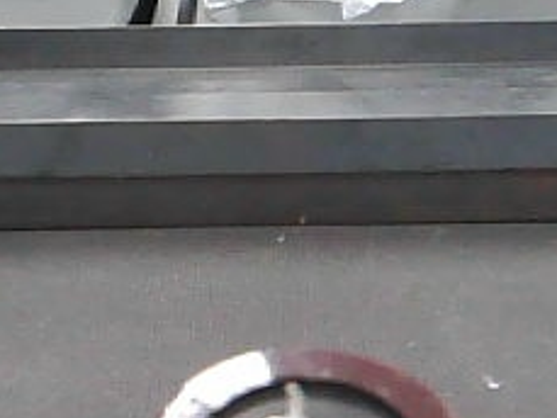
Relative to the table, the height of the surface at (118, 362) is 0cm.
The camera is 39cm above the table.
